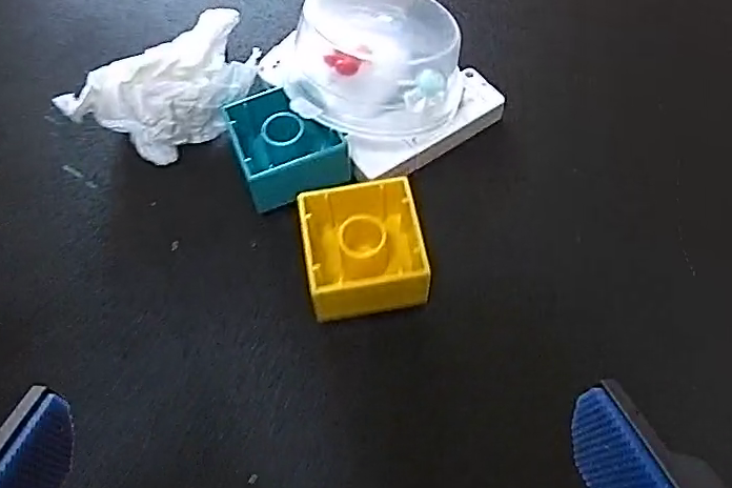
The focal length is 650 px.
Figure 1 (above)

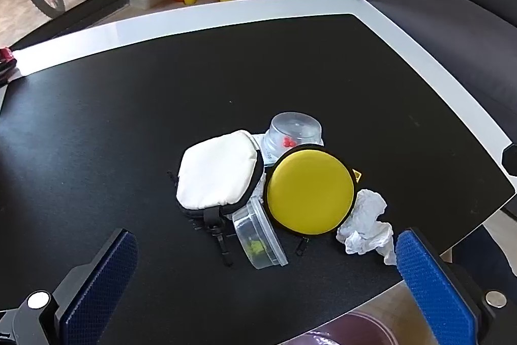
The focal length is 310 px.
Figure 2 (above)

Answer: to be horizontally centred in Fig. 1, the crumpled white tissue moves right.
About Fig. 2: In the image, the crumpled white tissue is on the right.
